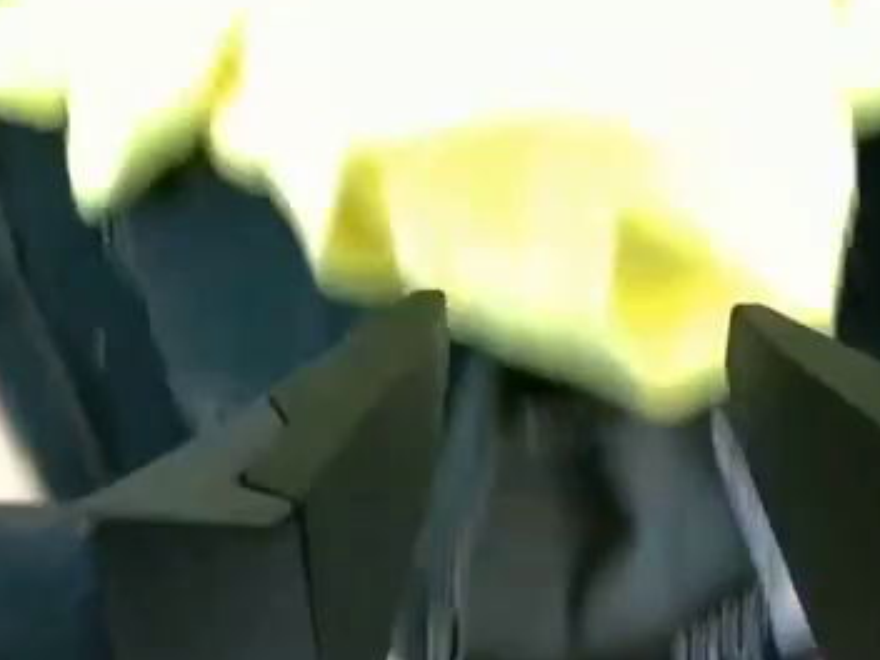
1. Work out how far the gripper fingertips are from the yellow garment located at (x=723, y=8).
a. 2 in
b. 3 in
b
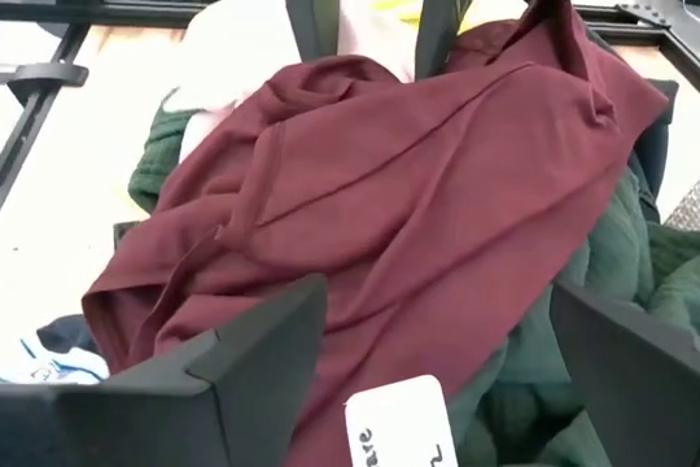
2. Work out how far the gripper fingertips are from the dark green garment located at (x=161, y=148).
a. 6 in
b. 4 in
a
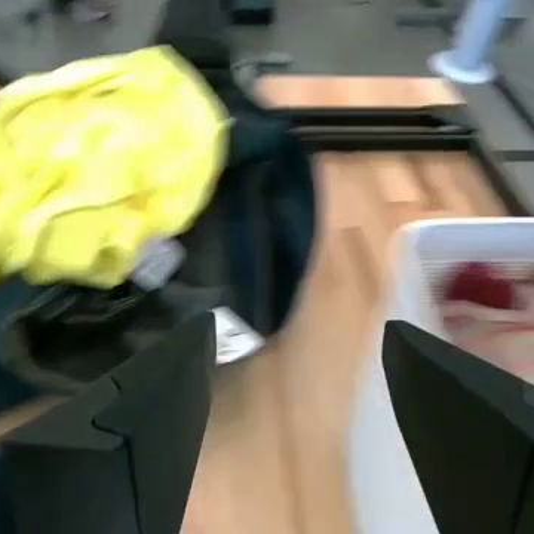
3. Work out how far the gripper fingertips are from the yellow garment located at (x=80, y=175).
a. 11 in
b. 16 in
a
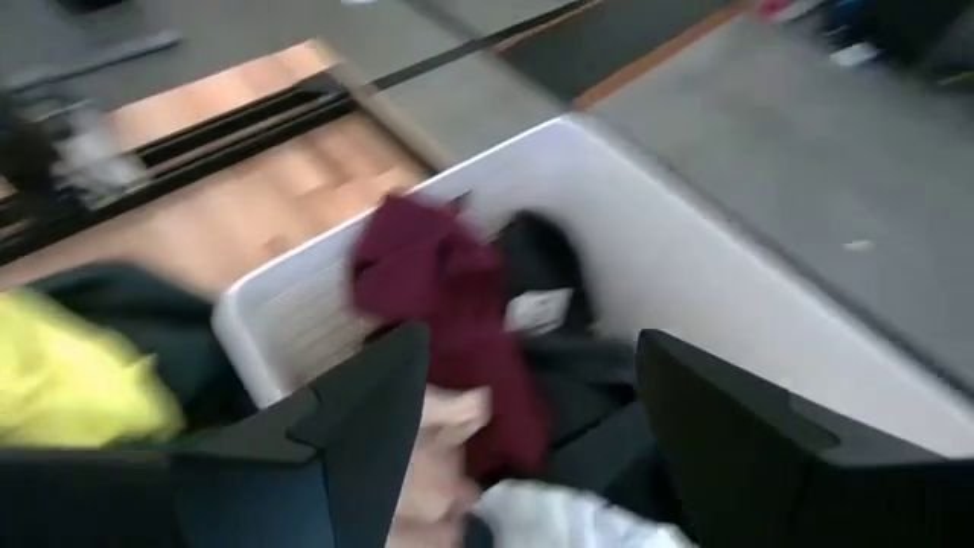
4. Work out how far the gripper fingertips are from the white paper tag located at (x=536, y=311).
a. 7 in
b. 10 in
b
